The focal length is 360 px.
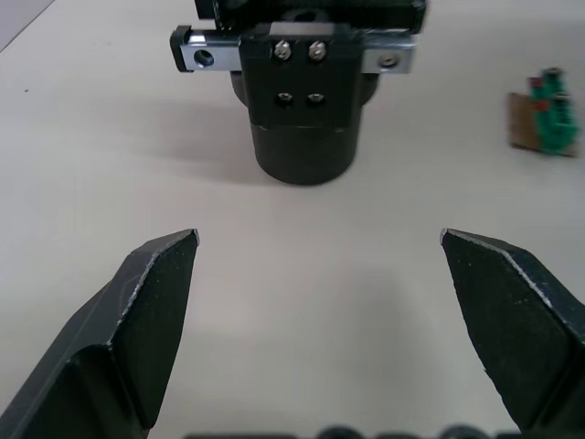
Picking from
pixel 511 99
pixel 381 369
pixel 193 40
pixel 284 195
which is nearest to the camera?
pixel 381 369

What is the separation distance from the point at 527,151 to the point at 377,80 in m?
0.08

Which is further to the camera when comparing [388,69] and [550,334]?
[388,69]

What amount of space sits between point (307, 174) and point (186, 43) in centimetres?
6.4

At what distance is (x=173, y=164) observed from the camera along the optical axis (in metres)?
0.16

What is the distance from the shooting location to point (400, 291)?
109 mm

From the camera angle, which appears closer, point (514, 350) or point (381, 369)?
point (514, 350)

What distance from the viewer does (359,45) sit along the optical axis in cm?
10.0

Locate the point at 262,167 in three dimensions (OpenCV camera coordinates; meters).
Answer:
(-0.012, -0.022, 0.156)

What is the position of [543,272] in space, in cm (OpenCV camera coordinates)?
(4.8, 1.0, 6.8)

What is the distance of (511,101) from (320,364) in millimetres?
162

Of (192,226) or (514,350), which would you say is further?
(192,226)

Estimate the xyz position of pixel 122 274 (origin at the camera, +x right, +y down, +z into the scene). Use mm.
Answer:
(-32, 11, 68)

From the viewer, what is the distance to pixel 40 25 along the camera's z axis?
0.799 ft

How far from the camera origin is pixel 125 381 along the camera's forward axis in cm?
6.0

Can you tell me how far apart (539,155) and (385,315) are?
0.369 ft

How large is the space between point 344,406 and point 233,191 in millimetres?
92

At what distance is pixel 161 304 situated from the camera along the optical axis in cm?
7.3

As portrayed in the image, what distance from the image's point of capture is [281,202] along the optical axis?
146mm

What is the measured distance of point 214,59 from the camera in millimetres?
124

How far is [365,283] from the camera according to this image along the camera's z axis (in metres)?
0.12

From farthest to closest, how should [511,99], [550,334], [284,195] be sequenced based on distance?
1. [511,99]
2. [284,195]
3. [550,334]

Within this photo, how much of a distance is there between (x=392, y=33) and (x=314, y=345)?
3.75 inches
